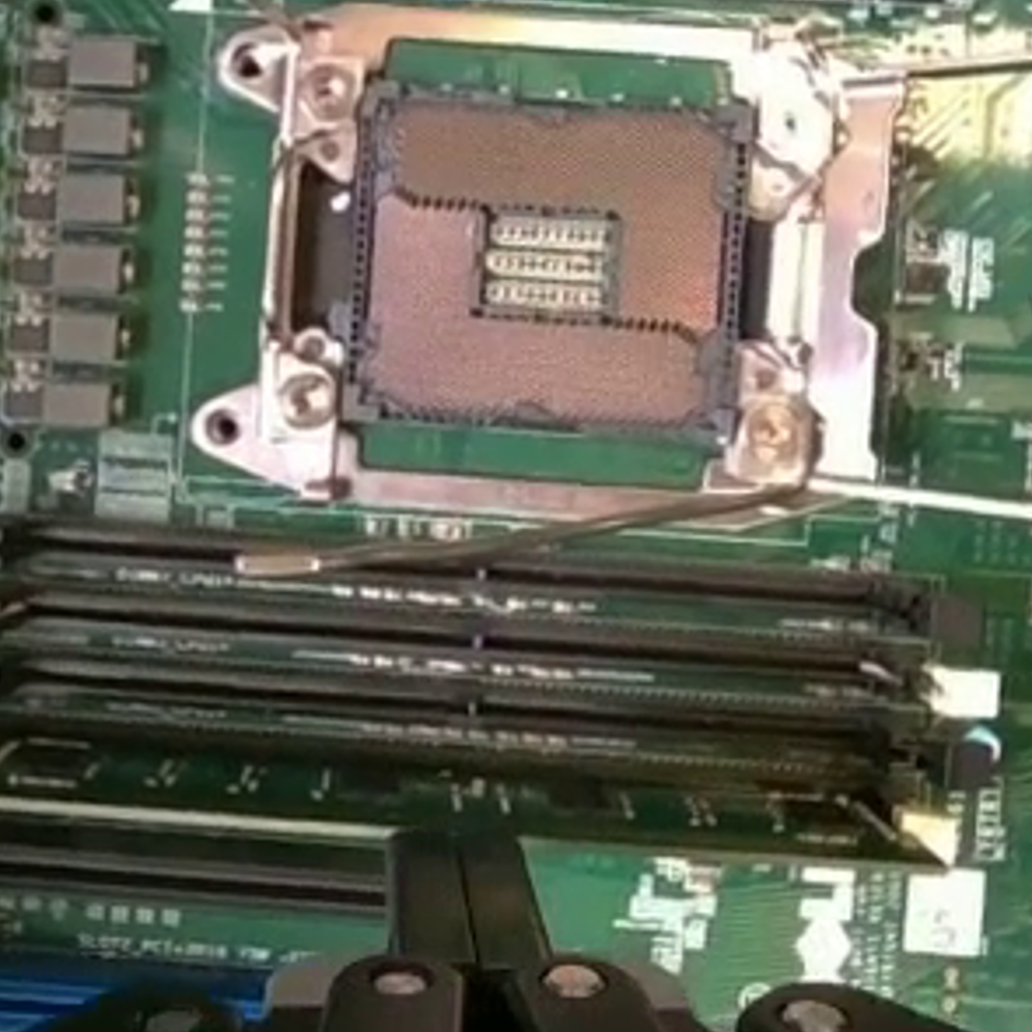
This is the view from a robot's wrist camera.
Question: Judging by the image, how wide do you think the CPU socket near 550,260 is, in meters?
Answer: 0.058

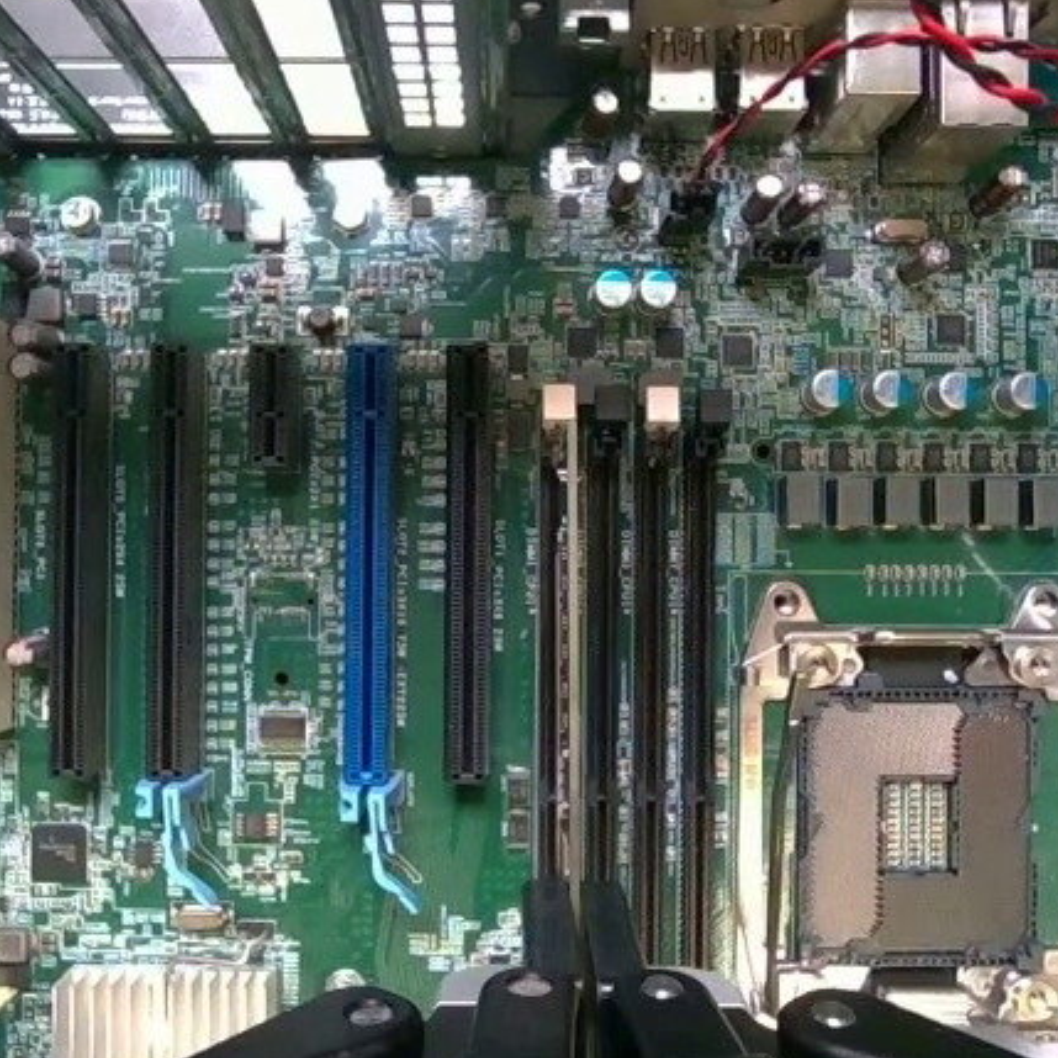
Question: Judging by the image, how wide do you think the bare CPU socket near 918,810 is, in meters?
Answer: 0.049

